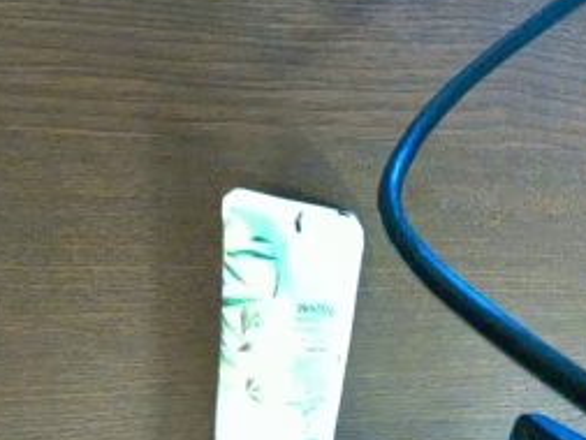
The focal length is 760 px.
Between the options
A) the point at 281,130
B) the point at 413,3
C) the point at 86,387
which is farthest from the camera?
the point at 413,3

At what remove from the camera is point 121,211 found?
0.294m

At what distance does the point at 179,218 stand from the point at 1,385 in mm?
96

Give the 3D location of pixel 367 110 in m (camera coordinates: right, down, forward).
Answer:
(0.030, -0.047, 0.328)

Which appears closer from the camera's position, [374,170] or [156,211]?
[156,211]

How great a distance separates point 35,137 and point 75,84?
0.027 meters

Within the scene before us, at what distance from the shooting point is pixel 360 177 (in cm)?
32.6

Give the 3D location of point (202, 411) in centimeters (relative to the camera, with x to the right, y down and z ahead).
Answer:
(-3.7, 7.6, 30.1)

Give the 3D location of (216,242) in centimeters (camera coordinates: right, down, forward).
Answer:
(-3.2, 0.9, 30.6)

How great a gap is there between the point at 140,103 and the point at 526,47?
0.568 feet

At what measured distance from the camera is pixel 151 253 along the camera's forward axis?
0.974 feet

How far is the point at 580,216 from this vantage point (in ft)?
1.175

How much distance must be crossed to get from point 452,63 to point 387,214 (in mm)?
72

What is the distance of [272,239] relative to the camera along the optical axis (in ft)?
0.905

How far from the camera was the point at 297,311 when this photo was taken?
0.273 m

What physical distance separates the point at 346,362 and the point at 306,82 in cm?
11.7

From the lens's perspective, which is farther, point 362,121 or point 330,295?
point 362,121

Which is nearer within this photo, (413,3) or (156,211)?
(156,211)

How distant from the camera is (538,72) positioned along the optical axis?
355 millimetres

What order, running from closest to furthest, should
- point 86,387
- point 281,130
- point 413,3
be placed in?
point 86,387
point 281,130
point 413,3

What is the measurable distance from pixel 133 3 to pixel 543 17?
18.1 centimetres

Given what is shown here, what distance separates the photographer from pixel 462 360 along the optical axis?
338 mm

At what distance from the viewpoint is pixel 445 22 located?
1.122 feet
